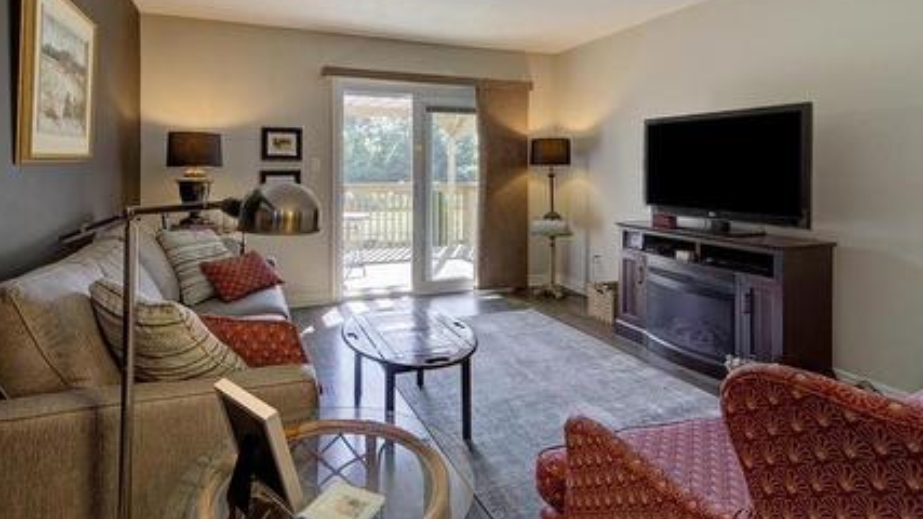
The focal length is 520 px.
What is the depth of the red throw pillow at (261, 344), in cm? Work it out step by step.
Edges: (201, 317), (309, 361)
Real size: about 34.9 cm
Size in pixels = sqrt((309 - 201)^2 + (361 - 317)^2) = 117 px
Depth = focal length * real size / size in pixels = 520 * 34.9 / 117 = 155.1 cm
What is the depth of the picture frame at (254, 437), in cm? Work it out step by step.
Edges: (216, 381), (300, 511)
Real size: about 29.0 cm
Size in pixels = sqrt((300 - 216)^2 + (511 - 381)^2) = 155 px
Depth = focal length * real size / size in pixels = 520 * 29.0 / 155 = 97.3 cm
